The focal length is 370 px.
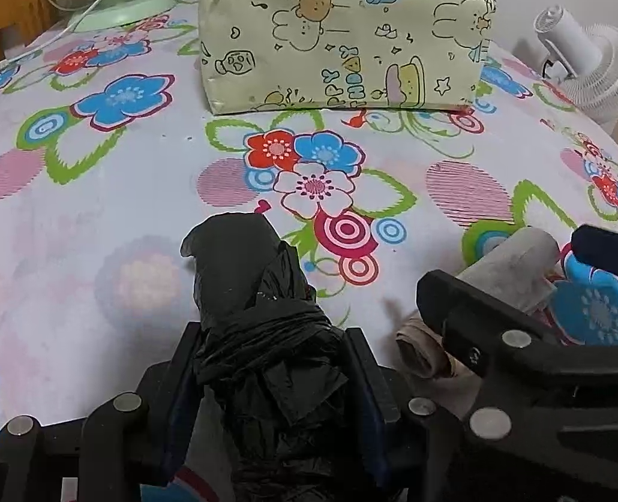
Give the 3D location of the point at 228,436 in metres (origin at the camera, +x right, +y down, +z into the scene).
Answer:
(-0.019, 0.047, 0.083)

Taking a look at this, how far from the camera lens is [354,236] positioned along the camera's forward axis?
16.9 centimetres

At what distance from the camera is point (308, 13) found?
0.580 feet

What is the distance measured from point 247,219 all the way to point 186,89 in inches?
7.19

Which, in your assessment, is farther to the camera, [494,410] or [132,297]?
[132,297]

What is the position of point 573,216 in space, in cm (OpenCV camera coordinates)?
(17.6, -2.1, 19.8)

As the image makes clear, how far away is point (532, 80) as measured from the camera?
0.364 metres

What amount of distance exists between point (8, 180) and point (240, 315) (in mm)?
198

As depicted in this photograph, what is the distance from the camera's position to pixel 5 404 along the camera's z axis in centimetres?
9.7

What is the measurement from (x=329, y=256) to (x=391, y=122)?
129mm

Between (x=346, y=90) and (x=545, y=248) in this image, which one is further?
(x=346, y=90)

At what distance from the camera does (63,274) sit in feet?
0.456

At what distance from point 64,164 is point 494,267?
240 millimetres

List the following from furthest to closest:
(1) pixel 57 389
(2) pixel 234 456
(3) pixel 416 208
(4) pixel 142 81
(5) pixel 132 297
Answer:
(4) pixel 142 81 > (3) pixel 416 208 > (5) pixel 132 297 > (1) pixel 57 389 > (2) pixel 234 456

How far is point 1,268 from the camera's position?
0.135m

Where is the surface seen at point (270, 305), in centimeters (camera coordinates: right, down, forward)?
(-1.0, 1.5, 10.1)

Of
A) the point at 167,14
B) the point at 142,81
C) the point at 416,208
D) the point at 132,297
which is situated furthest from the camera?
the point at 167,14

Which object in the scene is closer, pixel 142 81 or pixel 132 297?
pixel 132 297

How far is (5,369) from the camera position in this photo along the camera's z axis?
106mm

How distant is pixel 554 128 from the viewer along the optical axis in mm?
278

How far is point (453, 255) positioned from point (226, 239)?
0.108m

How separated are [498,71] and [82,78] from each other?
447mm

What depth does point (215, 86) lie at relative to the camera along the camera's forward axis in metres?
0.207
